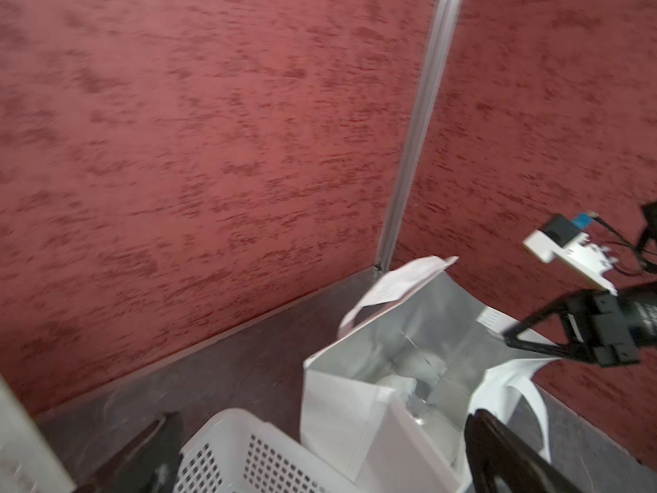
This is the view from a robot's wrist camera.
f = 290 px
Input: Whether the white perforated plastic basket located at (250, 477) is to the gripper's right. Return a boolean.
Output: false
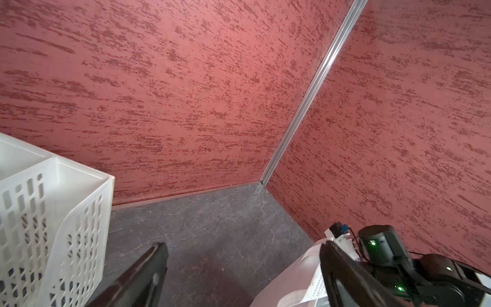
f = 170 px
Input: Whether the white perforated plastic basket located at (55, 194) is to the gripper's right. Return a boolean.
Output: false
